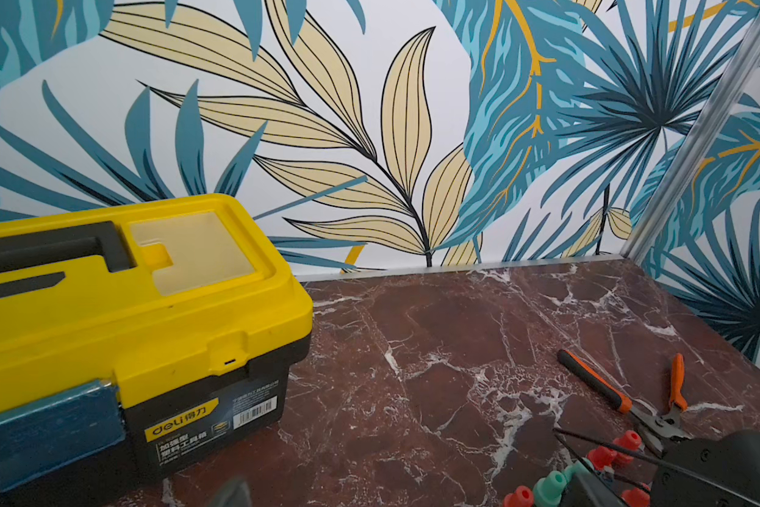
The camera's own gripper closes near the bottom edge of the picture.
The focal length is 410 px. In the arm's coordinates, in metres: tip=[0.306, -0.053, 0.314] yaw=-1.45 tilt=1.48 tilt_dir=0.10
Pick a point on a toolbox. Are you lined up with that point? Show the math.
Toolbox: pixel (44, 305)
Spot straight below the gripper: below the picture
Error right in the picture ~ -0.209 m
Error up in the picture ~ 0.151 m
Picture right, in the arm's axes = (cos(yaw), sin(yaw)) = (cos(-1.45), sin(-1.45)) = (0.121, -0.993)
Picture up, in the arm's axes = (-sin(yaw), cos(yaw)) = (0.993, 0.121)
Move = error right * picture right + error up * picture up = -0.209 * (0.121, -0.993) + 0.151 * (0.993, 0.121) = (0.125, 0.226) m
Target = tip + move = (0.306, -0.053) + (0.125, 0.226) = (0.431, 0.173) m
Distance to move = sqrt(0.125**2 + 0.226**2) = 0.258 m
Lined up (within 0.02 m)? 0.258 >= 0.02, so no
